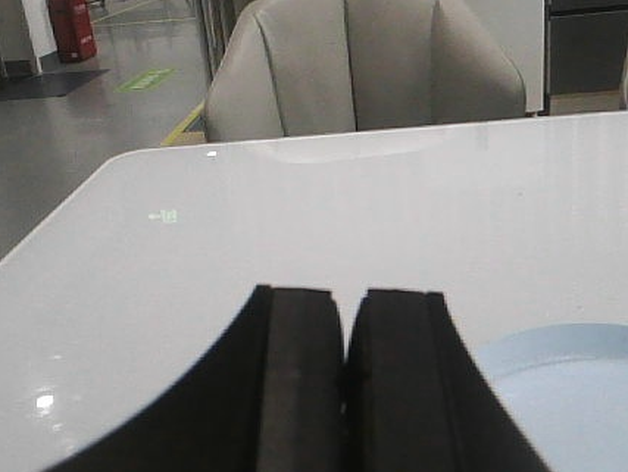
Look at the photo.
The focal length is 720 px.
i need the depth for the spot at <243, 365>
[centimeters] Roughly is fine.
9cm

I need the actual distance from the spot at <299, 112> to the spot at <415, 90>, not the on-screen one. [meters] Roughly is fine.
0.19m

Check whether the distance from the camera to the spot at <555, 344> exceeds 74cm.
no

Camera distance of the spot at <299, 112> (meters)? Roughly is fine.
1.12m

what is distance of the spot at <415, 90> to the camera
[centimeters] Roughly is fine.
111cm

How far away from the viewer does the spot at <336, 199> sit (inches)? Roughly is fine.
28in

